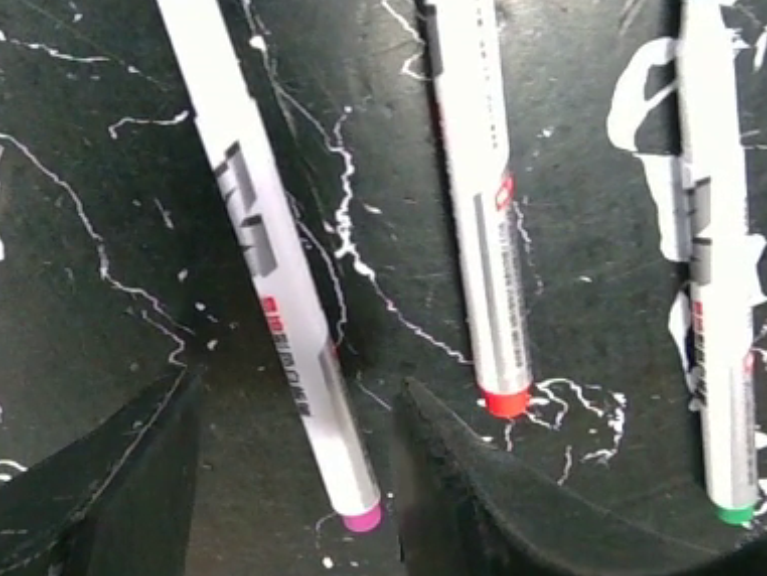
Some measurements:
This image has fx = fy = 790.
The lateral shift required before the jaws line up with the green cap at (739, 518) is 4 inches to the right.
With the gripper as reference, the magenta cap at (367, 520) sits to the right.
The Euclidean distance from the gripper fingertips to the red cap at (514, 403) is 2 inches.
